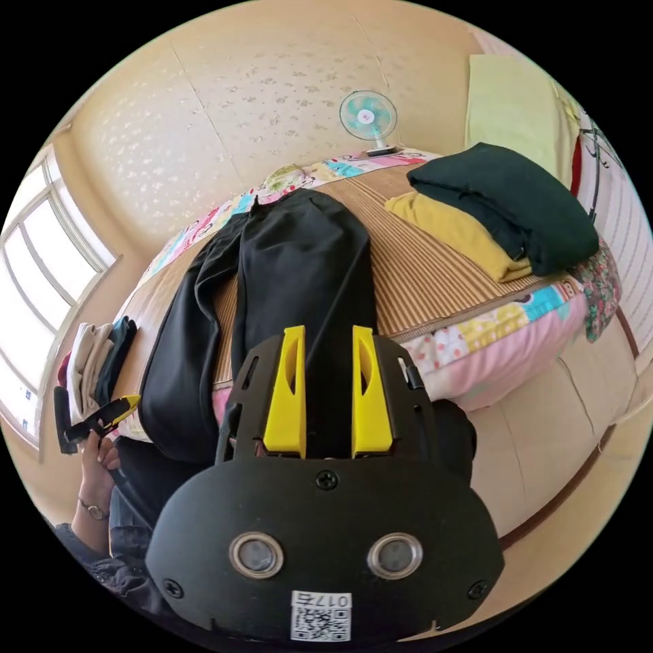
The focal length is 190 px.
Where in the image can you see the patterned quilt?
[511,341]

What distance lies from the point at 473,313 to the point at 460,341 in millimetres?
37

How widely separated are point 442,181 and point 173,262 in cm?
96.8

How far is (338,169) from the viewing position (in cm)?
70.8

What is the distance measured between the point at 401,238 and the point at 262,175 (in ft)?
3.970

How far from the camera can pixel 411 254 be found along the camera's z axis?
0.771 feet

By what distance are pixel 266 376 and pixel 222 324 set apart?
232 mm

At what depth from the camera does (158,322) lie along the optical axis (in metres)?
0.380

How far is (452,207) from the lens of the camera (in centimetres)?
22.1

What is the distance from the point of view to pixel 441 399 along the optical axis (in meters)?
0.158

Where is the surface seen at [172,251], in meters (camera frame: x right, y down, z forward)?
(-0.870, -0.463, 0.813)

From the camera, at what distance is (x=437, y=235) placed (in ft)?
0.782

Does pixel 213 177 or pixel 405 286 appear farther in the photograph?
pixel 213 177

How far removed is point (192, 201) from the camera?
932 millimetres

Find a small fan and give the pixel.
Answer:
(367,115)

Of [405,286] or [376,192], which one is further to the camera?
[376,192]

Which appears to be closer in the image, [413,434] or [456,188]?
[413,434]

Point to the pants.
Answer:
(299, 271)

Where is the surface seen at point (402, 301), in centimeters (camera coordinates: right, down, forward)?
(8.5, -3.4, 19.7)

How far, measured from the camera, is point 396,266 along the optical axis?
0.756 ft
